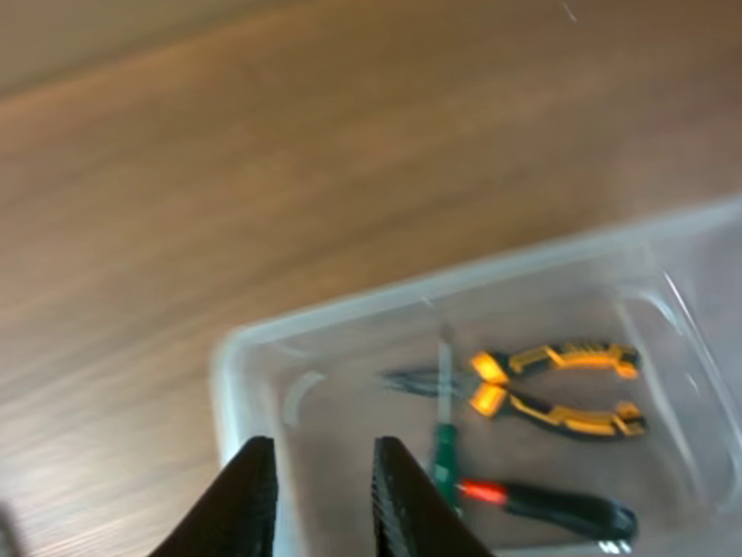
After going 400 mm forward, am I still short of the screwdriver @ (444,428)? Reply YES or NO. NO
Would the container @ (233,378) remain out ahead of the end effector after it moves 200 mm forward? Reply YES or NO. NO
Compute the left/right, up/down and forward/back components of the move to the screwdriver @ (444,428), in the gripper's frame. 74 mm to the right; 170 mm down; 195 mm forward
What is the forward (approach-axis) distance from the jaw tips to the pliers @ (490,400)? approximately 203 mm
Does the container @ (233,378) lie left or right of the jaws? left
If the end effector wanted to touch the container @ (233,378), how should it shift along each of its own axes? 47 mm to the left; 92 mm down; 145 mm forward
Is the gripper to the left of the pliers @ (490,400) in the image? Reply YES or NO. YES
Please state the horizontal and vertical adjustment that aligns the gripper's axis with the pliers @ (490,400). 104 mm to the right; 154 mm down
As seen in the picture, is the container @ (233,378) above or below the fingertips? above
